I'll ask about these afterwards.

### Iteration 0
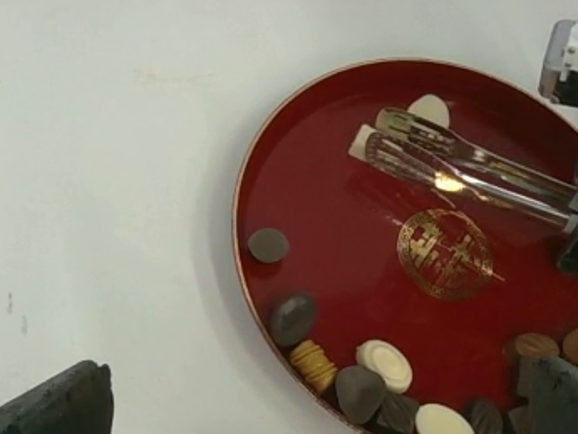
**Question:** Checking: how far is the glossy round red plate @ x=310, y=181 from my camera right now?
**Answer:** ~50.0 cm

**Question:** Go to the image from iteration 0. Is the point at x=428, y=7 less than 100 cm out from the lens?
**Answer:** yep


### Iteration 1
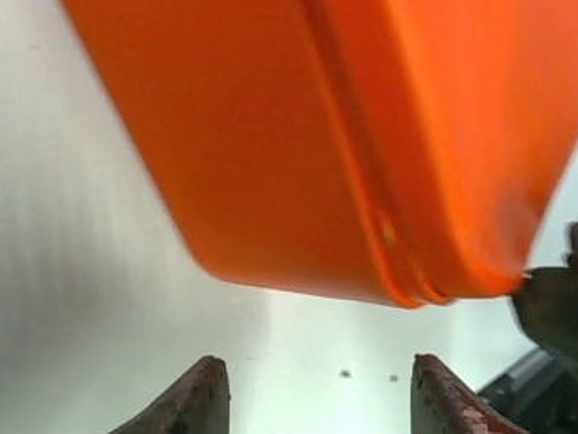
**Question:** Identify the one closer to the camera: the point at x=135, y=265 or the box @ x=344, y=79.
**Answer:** the box @ x=344, y=79

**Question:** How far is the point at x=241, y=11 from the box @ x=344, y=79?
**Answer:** ~2.0 cm


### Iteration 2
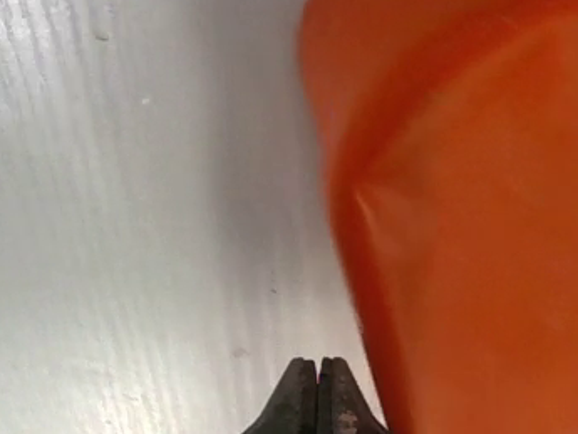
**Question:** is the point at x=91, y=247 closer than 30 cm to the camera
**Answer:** yep

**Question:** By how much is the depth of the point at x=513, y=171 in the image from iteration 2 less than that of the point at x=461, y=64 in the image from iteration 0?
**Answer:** 42.2 cm

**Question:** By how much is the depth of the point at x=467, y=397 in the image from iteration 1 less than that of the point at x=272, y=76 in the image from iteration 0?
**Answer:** 43.2 cm

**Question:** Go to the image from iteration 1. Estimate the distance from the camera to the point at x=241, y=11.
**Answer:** ~11.9 cm

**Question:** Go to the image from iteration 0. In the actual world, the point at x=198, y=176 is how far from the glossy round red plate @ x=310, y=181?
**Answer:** ~7.6 cm

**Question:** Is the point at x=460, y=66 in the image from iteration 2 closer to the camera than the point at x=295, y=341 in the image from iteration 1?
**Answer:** yep

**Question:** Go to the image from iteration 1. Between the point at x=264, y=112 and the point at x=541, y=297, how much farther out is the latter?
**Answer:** ~2.0 cm

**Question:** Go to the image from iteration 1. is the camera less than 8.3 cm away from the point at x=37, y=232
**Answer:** nope

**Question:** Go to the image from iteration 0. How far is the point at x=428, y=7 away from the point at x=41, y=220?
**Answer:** ~35.8 cm

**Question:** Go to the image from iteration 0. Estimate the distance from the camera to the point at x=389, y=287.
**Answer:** ~47.5 cm

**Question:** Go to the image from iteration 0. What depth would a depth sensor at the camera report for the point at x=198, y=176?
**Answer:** ~49.2 cm

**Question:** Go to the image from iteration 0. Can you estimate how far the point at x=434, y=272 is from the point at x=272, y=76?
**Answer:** ~18.8 cm

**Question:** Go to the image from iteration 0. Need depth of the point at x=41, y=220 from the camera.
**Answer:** ~45.5 cm

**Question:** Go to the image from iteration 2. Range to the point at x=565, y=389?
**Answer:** ~14.3 cm

